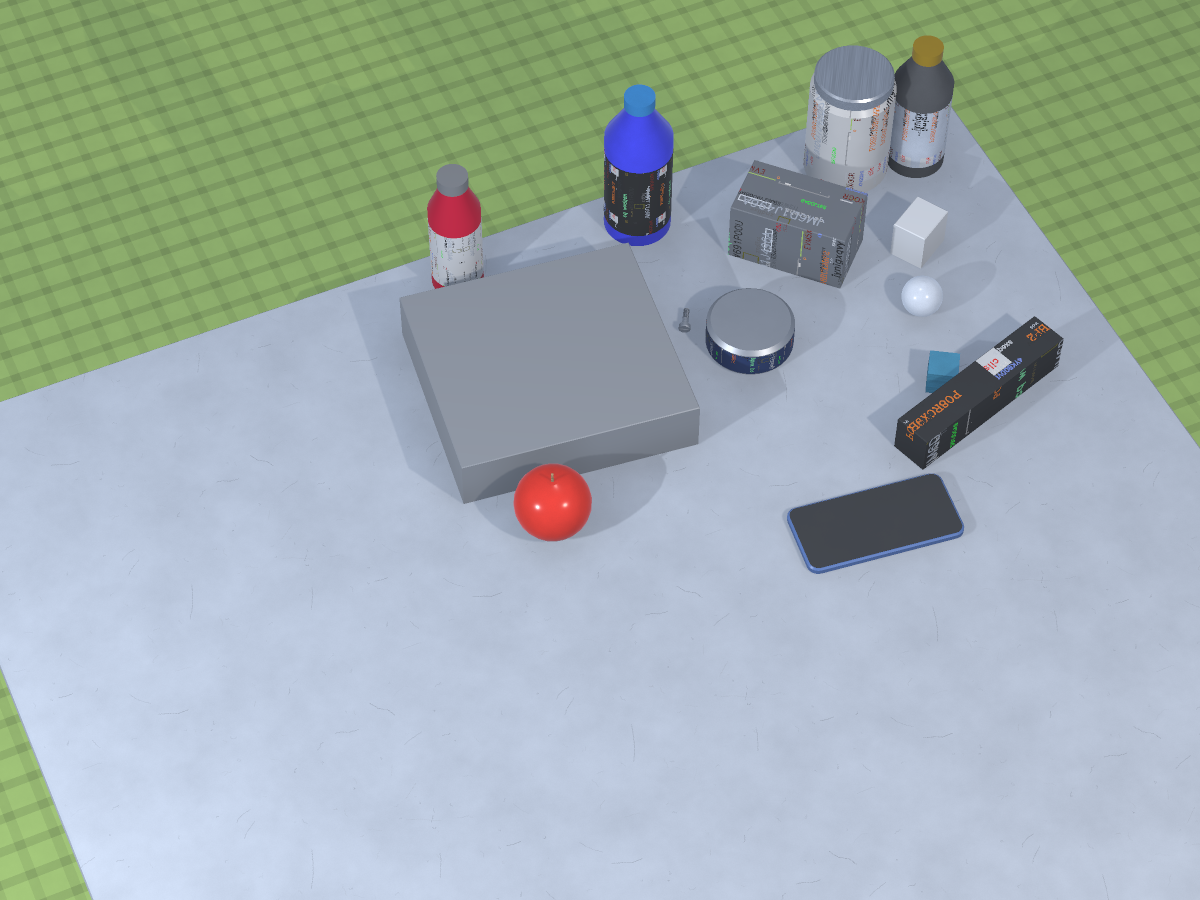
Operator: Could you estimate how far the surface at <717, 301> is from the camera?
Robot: about 9.2 ft
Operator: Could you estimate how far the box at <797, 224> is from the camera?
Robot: about 9.2 ft
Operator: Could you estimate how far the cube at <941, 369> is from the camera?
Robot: about 9.1 ft
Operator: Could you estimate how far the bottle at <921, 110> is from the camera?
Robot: about 9.4 ft
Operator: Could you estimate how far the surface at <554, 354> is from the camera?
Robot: about 9.0 ft
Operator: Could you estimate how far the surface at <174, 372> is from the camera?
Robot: about 9.2 ft
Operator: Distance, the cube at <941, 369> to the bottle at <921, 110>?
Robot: about 0.9 ft
